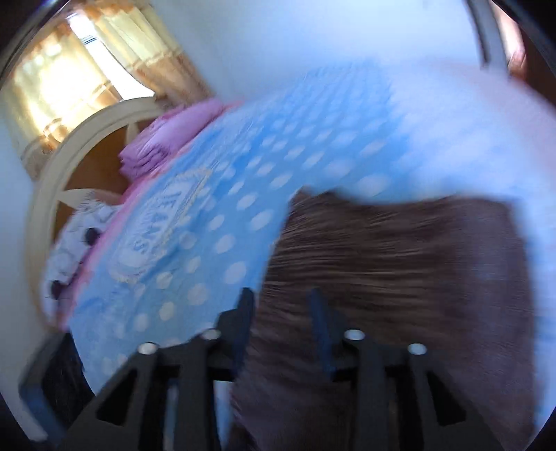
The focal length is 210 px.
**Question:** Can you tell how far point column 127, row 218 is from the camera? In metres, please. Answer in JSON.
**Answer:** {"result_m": 0.583}

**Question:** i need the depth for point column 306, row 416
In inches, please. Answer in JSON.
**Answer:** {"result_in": 3.7}

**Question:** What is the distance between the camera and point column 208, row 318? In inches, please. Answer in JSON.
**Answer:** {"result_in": 8.0}

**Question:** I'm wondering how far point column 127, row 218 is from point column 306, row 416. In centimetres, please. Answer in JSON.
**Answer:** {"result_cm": 74.4}

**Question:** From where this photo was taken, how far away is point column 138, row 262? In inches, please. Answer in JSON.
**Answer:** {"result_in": 13.7}

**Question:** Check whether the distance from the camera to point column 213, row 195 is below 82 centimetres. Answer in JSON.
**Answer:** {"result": true}

